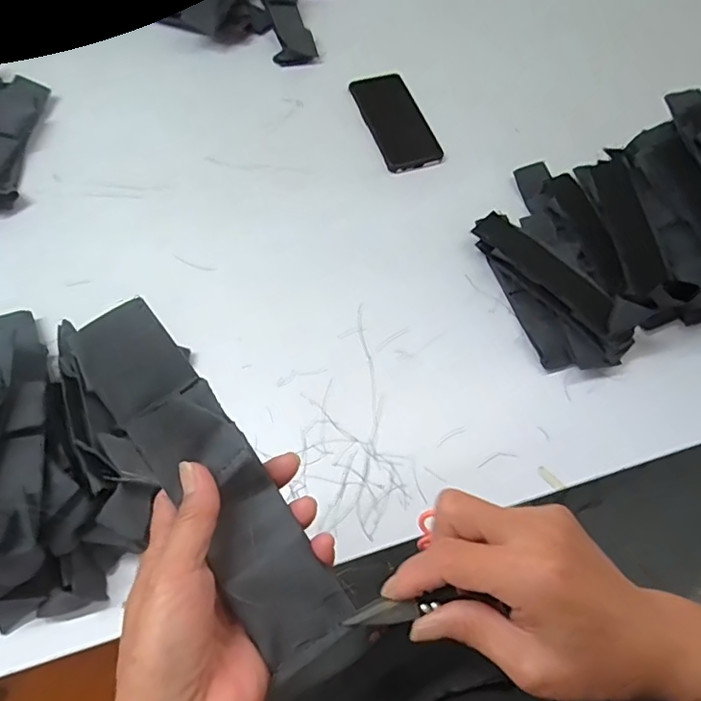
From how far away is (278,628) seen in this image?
23.9 cm

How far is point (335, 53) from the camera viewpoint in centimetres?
80.4

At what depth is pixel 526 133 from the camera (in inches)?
29.28

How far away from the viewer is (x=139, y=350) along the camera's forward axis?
0.27 m

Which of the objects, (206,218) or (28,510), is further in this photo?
(206,218)

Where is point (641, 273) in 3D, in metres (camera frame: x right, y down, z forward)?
(0.329, -0.087, 0.604)

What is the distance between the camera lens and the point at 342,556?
1.579 ft

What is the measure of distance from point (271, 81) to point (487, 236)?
0.41 m

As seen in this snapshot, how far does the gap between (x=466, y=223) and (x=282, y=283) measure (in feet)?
0.77

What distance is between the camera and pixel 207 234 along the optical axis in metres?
0.64

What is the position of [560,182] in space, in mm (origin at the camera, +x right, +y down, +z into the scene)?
(265, -212, 676)

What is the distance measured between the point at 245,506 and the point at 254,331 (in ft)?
1.09

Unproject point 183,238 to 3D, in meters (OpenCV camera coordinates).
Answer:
(-0.198, -0.133, 0.635)

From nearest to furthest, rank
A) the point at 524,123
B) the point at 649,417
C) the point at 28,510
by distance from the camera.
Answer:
the point at 28,510 < the point at 649,417 < the point at 524,123

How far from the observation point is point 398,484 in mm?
514

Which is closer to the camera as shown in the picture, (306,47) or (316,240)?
(316,240)

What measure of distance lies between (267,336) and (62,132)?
0.41 metres

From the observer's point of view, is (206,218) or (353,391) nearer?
(353,391)

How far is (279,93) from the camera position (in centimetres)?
77.2

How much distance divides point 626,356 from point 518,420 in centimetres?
14.3

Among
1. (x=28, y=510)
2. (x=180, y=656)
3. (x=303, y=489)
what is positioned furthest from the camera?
(x=303, y=489)

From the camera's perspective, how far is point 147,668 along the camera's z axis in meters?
0.20

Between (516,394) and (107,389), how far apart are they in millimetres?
418
